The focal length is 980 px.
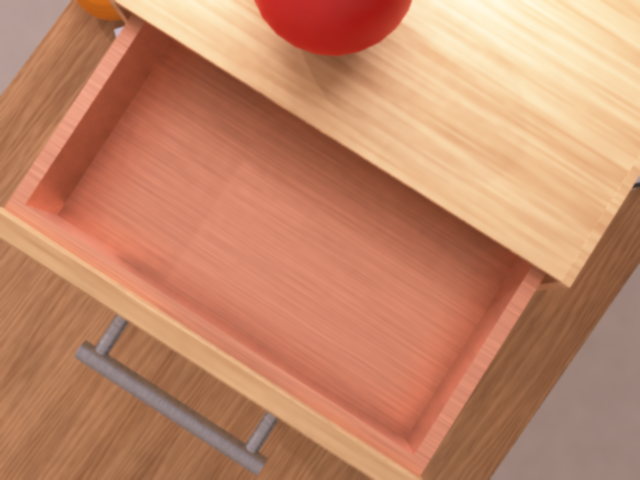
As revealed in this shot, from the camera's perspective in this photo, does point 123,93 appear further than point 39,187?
Yes

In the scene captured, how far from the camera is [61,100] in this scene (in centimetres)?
90.4

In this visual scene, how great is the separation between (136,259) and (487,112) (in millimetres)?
214

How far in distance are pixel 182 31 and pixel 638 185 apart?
1.695 ft

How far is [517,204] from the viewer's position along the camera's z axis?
475mm

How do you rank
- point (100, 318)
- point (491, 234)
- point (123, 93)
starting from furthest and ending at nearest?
point (100, 318) > point (123, 93) > point (491, 234)

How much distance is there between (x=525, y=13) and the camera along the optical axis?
0.482 m

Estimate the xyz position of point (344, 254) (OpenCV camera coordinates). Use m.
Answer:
(0.014, 0.008, 0.554)

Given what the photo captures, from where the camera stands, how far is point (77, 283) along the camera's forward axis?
482 millimetres

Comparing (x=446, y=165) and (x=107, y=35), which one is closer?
(x=446, y=165)

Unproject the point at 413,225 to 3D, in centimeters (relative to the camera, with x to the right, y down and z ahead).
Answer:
(5.3, -0.8, 55.4)

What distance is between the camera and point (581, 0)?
1.580ft

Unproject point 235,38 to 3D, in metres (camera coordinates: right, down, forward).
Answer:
(-0.042, -0.100, 0.482)

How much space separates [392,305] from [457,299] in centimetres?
3.7

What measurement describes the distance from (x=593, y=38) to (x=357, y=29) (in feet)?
0.425

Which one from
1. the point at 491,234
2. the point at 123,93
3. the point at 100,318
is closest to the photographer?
the point at 491,234

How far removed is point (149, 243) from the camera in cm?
55.5

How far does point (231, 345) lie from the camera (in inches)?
19.39

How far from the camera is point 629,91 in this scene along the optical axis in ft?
1.569

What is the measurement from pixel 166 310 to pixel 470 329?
17.2 centimetres

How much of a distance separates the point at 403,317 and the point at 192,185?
14.1 centimetres

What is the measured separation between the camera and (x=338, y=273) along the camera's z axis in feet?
1.815

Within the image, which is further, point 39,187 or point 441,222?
point 441,222
